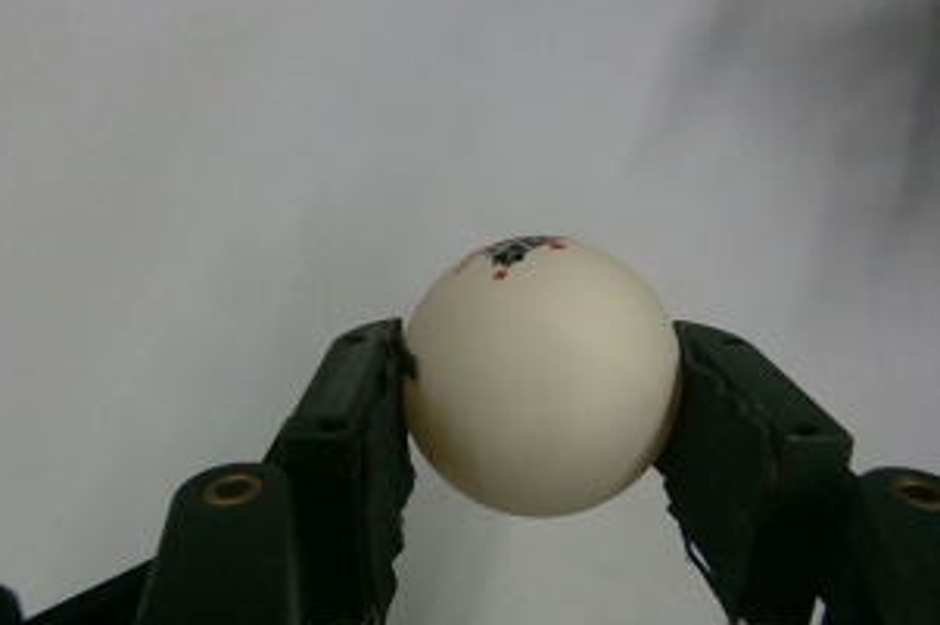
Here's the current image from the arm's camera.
the white ping-pong ball located at (x=540, y=334) span across: 31 mm.
